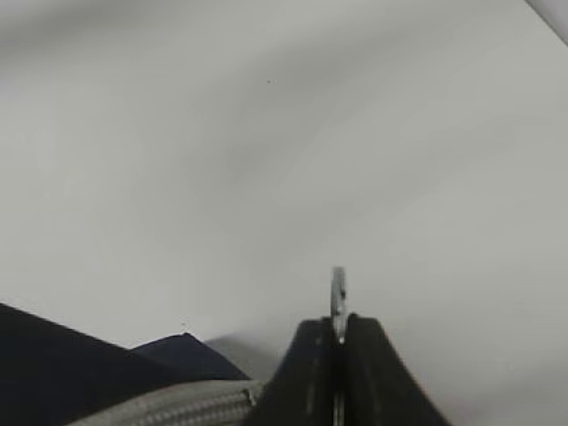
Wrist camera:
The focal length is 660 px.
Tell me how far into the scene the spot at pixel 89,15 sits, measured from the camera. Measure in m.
Measured from the camera, the spot at pixel 89,15 is 0.467 m away.

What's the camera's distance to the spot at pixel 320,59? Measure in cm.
Relative to the camera, the spot at pixel 320,59 sits at a depth of 40.4 cm.

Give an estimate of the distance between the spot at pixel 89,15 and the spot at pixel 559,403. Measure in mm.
The segment joining the spot at pixel 89,15 and the spot at pixel 559,403 has a length of 380 mm.

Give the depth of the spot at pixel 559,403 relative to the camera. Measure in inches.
The range from the camera to the spot at pixel 559,403 is 10.8 in.

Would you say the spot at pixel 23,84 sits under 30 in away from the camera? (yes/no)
yes

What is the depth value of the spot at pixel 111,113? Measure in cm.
Relative to the camera, the spot at pixel 111,113 sits at a depth of 41.7 cm.

